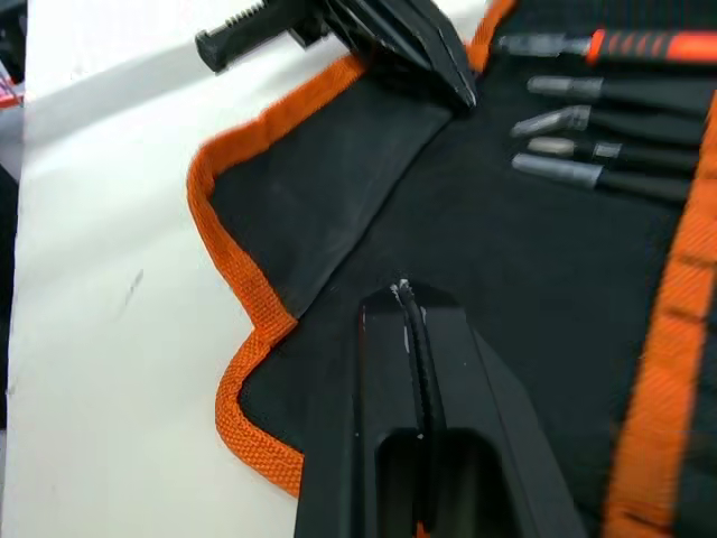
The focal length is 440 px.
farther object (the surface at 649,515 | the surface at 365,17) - the surface at 365,17
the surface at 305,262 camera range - 13 cm
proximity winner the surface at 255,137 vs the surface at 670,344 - the surface at 670,344
